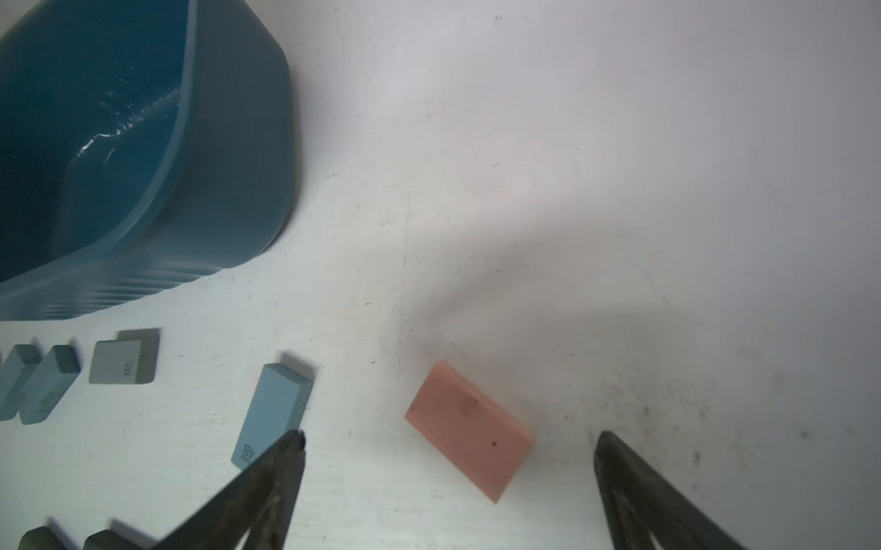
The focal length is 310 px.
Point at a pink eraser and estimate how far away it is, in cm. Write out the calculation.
Location: (469, 429)
Edge pixels: (445, 457), (493, 401)
Apparent span = √((493 - 445)² + (457 - 401)²) = 74 px
Real span ≈ 2.6 cm
Depth = focal length · real span / apparent span = 310 · 2.6 / 74 = 10.9 cm
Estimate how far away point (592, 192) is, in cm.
12.5
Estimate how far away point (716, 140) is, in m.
0.12
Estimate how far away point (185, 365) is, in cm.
17.9
